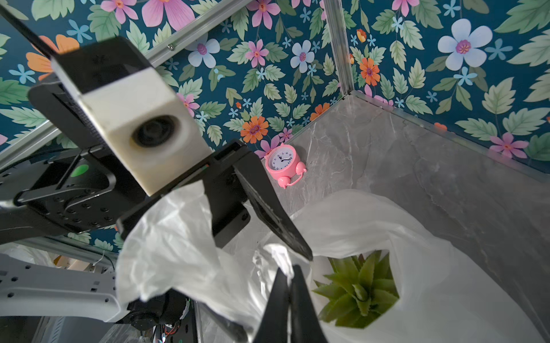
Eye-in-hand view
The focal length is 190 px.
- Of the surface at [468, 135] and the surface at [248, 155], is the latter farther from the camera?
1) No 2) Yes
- 1
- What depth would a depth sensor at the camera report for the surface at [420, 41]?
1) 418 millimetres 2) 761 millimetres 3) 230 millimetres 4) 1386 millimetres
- 1
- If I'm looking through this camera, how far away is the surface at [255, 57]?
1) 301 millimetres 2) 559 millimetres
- 2
